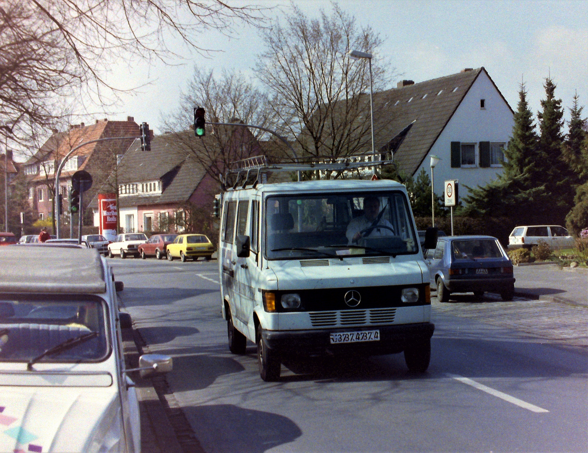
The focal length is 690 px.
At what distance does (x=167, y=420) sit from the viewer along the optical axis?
19.6 ft

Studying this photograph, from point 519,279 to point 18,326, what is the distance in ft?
58.4

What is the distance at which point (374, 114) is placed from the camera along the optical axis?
3512cm

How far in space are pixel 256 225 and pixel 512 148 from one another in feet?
123

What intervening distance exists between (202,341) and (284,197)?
3.95 metres

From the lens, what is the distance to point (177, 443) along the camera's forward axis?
17.6 ft

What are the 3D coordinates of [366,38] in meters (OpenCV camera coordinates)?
(3.56, -9.19, 33.66)

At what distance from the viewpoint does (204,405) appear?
22.5 feet

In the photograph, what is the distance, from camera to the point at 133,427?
3896mm

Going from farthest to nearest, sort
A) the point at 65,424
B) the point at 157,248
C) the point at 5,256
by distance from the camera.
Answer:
the point at 157,248
the point at 5,256
the point at 65,424

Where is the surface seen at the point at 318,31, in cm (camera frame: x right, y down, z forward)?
(122, -971, 3425)

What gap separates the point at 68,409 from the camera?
3.32 meters

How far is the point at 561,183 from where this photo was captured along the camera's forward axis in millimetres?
42000

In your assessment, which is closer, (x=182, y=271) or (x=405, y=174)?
(x=182, y=271)

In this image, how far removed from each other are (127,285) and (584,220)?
1894cm

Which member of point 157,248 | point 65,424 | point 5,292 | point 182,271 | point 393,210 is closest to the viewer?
point 65,424

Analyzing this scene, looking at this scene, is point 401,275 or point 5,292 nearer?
point 5,292

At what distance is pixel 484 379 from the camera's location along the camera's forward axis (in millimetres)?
7570

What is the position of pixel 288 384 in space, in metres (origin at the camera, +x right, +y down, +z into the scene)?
(-0.06, 1.74, 7.59)

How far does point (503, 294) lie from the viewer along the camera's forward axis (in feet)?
51.3

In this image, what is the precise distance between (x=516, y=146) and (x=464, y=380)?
122 feet

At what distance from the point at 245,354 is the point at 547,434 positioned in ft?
16.6

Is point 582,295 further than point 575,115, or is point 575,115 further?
point 575,115
